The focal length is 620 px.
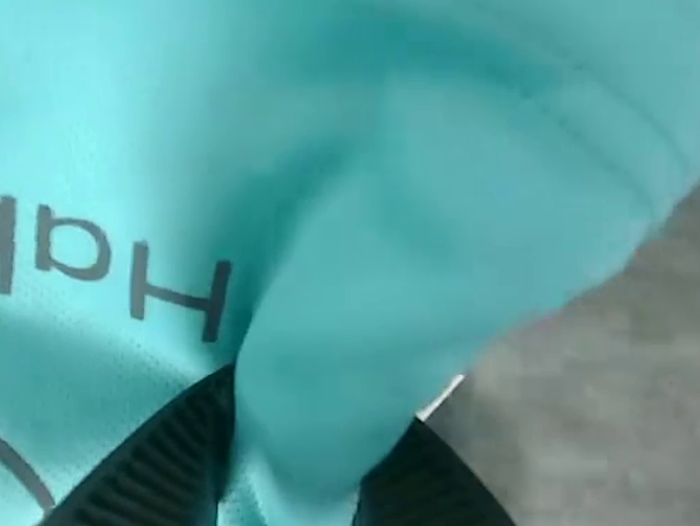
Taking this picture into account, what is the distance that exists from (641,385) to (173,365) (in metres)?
0.10

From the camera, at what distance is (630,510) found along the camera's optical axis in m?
0.15

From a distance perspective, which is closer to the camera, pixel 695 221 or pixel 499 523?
pixel 499 523

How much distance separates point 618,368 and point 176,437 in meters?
0.09

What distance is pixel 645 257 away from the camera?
0.12 m

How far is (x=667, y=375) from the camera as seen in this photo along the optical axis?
0.13 meters

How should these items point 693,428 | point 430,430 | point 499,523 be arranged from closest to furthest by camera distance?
point 499,523 < point 430,430 < point 693,428

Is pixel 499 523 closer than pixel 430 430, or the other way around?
pixel 499 523

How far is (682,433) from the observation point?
13.6 centimetres

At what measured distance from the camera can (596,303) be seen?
12.2 cm

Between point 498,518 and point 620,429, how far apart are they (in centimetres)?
5.9

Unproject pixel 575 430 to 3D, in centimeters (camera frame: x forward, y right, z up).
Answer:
(13.6, 4.9, -3.6)

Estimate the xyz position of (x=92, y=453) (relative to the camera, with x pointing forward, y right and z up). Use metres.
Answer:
(0.129, -0.054, -0.040)

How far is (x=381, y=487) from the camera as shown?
9.7 centimetres

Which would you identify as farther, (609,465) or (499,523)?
(609,465)

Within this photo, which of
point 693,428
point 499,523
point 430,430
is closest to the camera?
point 499,523

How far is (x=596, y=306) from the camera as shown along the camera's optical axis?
122 mm

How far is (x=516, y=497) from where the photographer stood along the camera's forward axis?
0.474ft

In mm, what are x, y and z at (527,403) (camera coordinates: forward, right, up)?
(132, 37, -30)

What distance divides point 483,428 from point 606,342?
0.103ft

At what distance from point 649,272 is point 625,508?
0.06 meters

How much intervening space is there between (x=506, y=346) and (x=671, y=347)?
3.2cm

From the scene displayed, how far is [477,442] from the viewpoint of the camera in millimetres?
137
